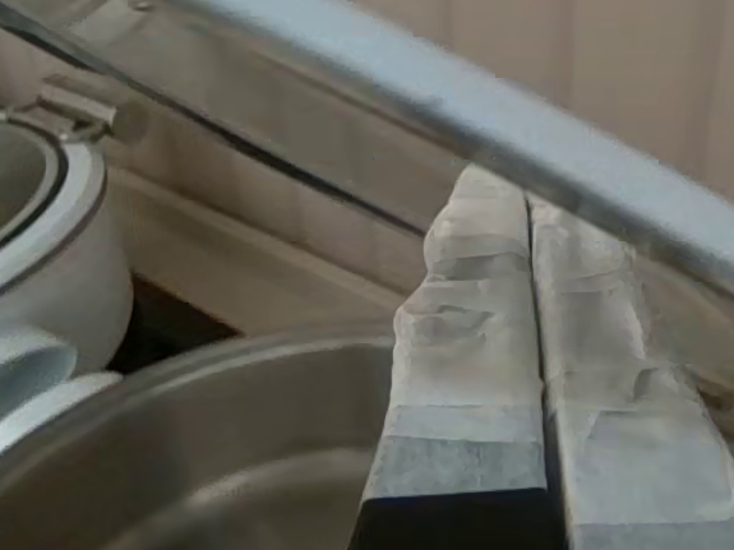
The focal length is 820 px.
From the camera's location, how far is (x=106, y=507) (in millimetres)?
385

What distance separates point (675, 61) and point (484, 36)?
4.10 inches

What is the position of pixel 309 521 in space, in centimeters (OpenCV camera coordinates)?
(-2.7, 11.8, 41.2)

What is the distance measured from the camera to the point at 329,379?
1.341ft

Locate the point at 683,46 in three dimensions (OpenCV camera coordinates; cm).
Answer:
(13.9, -10.1, 34.0)

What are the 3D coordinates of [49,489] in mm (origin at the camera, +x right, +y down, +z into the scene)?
(-131, 88, 363)

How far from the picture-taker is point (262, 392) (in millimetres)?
408

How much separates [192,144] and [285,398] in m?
0.320

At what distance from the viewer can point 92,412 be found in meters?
0.378

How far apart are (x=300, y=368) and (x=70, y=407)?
0.102 metres

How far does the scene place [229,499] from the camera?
1.357 ft

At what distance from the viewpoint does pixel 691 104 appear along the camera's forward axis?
350mm

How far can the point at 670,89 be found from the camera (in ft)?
1.160

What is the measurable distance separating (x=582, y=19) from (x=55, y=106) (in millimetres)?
434

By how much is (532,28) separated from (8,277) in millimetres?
310

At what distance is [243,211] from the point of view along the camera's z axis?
0.656 meters

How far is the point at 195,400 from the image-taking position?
39.7 centimetres

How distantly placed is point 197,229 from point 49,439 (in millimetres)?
325
